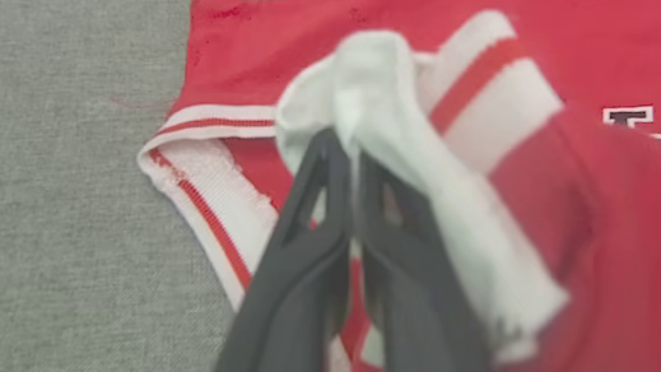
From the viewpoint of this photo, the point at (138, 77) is 22.7 cm away.
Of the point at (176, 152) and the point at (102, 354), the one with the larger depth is the point at (176, 152).
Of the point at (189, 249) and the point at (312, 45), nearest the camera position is the point at (189, 249).
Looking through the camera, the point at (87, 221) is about 19.3 cm away.
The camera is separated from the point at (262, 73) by 21.7 cm.
